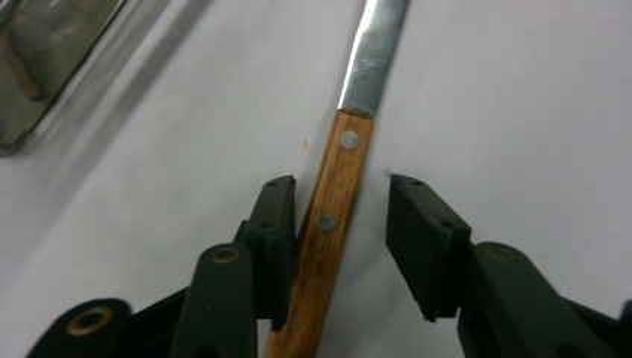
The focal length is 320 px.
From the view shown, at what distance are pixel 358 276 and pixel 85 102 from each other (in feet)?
0.38

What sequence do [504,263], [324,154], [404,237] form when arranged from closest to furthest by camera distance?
[504,263], [404,237], [324,154]

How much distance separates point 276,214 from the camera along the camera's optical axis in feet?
0.25

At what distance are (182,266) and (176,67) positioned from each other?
71 millimetres

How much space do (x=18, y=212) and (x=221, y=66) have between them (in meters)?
0.09

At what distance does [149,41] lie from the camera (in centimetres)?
11.7

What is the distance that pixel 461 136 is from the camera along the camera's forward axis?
110mm

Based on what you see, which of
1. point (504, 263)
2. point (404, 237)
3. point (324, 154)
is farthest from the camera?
point (324, 154)

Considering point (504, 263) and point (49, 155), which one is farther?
point (49, 155)

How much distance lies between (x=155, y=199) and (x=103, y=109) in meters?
0.04

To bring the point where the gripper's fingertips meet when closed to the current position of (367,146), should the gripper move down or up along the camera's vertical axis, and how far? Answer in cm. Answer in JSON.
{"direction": "up", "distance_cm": 1.8}

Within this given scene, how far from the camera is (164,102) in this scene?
4.55 inches

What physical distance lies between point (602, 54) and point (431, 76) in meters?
0.06

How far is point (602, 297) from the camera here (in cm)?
10.4

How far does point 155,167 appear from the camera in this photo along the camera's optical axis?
11.4cm

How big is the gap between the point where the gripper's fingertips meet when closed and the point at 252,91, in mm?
50

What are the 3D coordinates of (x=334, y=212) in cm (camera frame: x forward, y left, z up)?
(10.3, -0.6, -1.0)

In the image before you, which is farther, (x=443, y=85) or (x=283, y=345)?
(x=443, y=85)

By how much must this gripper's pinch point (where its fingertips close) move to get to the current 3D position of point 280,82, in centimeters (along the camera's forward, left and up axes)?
(0.0, 2.2, 4.1)

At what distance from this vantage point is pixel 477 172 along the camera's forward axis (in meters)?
0.11

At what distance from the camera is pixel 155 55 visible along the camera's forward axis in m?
0.12

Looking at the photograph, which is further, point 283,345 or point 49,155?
point 49,155

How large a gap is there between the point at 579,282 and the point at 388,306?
6.3 centimetres

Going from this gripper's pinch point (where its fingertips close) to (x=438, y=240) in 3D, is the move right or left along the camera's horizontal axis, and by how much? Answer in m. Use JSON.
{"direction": "right", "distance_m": 0.016}

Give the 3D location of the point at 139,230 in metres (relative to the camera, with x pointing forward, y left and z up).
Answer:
(0.113, 0.062, -0.018)

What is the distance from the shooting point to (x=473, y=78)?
111mm

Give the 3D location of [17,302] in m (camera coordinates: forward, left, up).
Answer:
(0.114, 0.106, -0.043)
